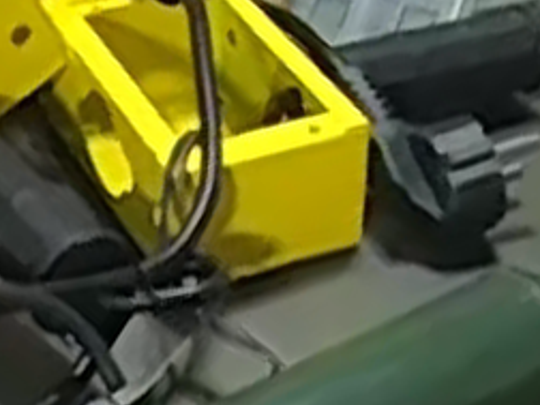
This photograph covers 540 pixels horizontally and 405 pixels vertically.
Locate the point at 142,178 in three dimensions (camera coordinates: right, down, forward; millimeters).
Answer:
(-35, -7, 460)

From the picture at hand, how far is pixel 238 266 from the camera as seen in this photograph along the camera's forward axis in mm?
458

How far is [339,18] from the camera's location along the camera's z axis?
58.0 centimetres

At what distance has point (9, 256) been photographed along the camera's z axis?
0.409m

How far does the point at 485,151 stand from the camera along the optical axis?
0.466 meters

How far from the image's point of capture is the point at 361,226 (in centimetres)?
48.4

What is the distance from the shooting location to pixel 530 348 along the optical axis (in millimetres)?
403

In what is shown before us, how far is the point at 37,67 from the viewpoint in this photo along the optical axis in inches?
19.19

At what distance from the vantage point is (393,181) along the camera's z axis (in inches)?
18.77

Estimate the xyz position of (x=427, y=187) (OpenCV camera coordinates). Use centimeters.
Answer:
(4.6, -0.4, 47.3)

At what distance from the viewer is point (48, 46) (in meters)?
0.487

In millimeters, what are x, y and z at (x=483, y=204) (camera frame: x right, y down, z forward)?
(62, 1, 472)
